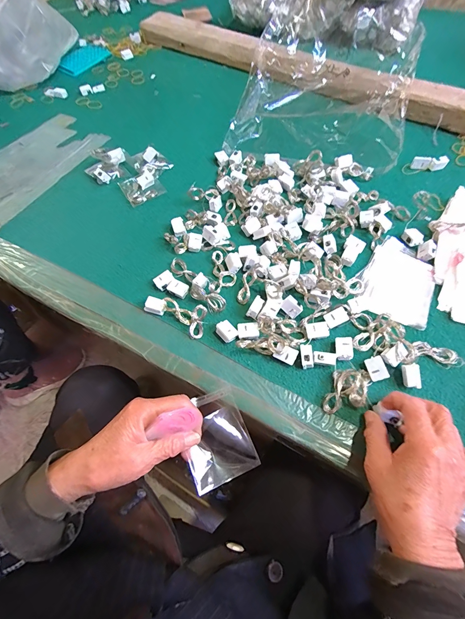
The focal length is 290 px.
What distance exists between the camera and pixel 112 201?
532 mm

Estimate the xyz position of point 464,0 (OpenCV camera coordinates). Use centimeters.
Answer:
(132.0, -175.5, 170.7)

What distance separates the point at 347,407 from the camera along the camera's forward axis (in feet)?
1.10

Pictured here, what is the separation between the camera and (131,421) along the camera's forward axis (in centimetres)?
26.8

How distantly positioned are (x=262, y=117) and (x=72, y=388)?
62.3cm

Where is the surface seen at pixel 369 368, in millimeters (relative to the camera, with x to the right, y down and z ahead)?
(162, 71, 343)

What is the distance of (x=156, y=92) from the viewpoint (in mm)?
705

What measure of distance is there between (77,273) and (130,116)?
0.43 meters

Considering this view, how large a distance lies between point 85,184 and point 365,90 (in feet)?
1.94

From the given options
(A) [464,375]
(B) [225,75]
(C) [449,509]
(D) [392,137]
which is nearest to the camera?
(C) [449,509]

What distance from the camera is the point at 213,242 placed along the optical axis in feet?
1.49

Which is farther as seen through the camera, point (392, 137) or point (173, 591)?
point (392, 137)

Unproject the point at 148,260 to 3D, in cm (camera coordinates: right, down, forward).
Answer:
(-12.9, -7.4, 46.0)

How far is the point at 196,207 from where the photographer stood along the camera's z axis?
1.674 feet

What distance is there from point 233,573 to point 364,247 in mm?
426

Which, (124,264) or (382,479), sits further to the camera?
(124,264)

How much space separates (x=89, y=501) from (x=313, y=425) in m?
0.24

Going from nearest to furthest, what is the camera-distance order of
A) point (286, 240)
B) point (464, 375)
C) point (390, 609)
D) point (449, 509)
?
point (390, 609) → point (449, 509) → point (464, 375) → point (286, 240)

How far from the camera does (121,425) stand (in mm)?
268

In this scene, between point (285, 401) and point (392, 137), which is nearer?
point (285, 401)

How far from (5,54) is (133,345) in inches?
31.35

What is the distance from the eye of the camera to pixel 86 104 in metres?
0.69

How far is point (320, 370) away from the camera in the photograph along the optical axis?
360 millimetres
